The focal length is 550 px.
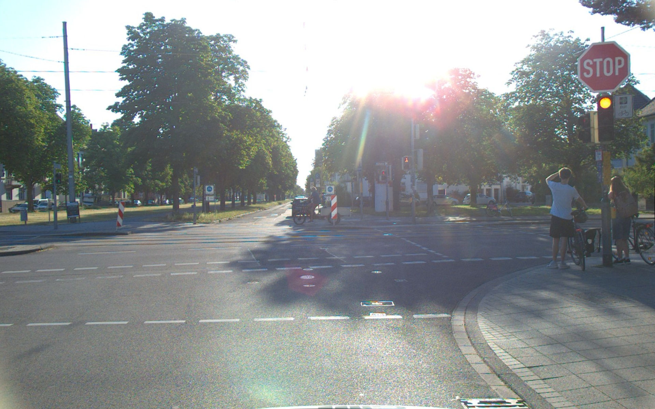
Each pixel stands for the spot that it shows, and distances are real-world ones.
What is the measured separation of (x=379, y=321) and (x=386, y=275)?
3.82 metres

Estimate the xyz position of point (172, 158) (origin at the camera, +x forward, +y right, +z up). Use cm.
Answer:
(3571, -1039, 265)

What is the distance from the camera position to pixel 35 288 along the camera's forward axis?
9.76 m

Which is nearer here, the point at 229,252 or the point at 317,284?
the point at 317,284

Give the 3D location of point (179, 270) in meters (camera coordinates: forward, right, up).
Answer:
(11.42, -3.17, -1.38)

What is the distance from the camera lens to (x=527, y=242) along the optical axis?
15.9m

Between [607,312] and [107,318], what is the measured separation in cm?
626

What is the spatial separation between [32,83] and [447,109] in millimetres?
56130

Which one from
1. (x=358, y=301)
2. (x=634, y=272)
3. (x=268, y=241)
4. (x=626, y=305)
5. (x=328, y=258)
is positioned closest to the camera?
(x=626, y=305)

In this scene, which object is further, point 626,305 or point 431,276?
point 431,276

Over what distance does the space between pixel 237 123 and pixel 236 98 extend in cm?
257

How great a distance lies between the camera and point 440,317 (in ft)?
23.1

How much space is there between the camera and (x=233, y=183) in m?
70.2

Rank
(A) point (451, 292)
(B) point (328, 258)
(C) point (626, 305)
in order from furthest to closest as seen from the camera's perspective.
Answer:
1. (B) point (328, 258)
2. (A) point (451, 292)
3. (C) point (626, 305)

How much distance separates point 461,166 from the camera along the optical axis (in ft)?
153

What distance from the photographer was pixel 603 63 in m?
10.3

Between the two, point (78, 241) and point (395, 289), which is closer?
point (395, 289)

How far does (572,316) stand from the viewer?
6.59 m

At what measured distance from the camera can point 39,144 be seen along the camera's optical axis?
188ft

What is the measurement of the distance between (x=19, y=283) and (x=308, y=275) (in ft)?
17.7

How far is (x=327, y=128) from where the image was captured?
56511 millimetres

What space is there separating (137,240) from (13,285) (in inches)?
356

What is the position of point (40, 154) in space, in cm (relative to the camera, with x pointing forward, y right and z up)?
(6548, -3480, 530)
